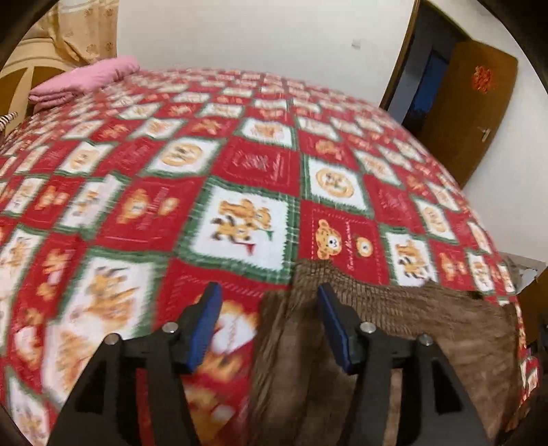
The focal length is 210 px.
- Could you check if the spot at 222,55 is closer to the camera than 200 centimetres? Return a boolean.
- true
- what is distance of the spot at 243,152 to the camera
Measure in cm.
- 23.6 centimetres
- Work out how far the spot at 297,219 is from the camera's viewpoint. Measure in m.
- 0.189 metres
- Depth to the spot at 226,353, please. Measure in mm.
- 108 millimetres
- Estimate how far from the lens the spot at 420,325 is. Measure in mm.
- 126 millimetres
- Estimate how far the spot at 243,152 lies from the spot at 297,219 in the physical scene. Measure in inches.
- 4.4 inches
